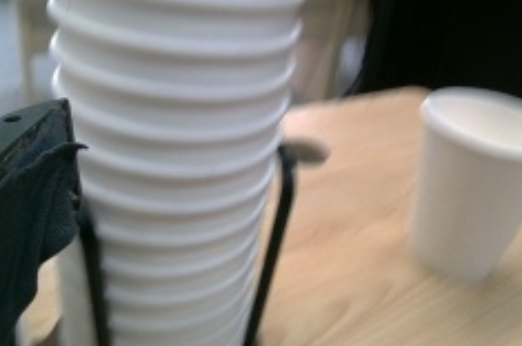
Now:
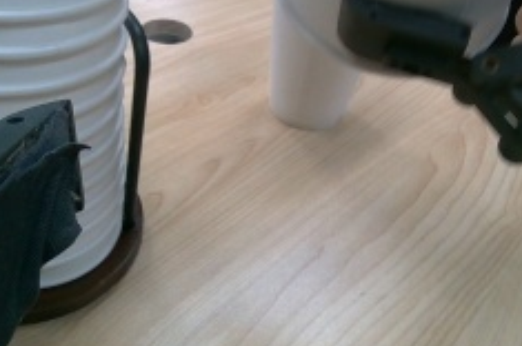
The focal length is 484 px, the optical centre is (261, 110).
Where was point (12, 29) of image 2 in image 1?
[172, 151]
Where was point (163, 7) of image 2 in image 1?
[300, 126]
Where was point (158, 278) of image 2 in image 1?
out of view
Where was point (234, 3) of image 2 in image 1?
[373, 127]
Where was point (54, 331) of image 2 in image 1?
out of view
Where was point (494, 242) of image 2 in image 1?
out of view
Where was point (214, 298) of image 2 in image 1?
out of view
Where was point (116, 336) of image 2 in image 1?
out of view
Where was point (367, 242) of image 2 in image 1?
out of view
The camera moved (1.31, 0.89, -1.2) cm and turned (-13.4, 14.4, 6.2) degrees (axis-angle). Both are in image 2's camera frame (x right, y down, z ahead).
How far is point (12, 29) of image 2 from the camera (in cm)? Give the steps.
In image 1: (172, 151)
Lens distortion: small
With the camera's turn undone = (172, 151) rotated by (13.4, -14.4, -6.2) degrees = (35, 53)
Disparity in y = 53 - 29 = 24 px
Pixels from centre = 53 - 110 = -57 px
Depth = (focal length × move down - pixels from centre × move ahead) / disparity = (484 × 0.89 - (-57) × (-1.2)) / 24 = (430.76 - 68.4) / 24 = 362.36 / 24 = 15.1 cm
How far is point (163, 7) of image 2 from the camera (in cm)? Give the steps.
In image 1: (300, 126)
Lens distortion: small
With the camera's turn undone = (300, 126) rotated by (13.4, -14.4, -6.2) degrees = (172, 13)
Disparity in x = 172 - 163 = 9 px, too small to triangulate
Depth ≈ 50.7 cm
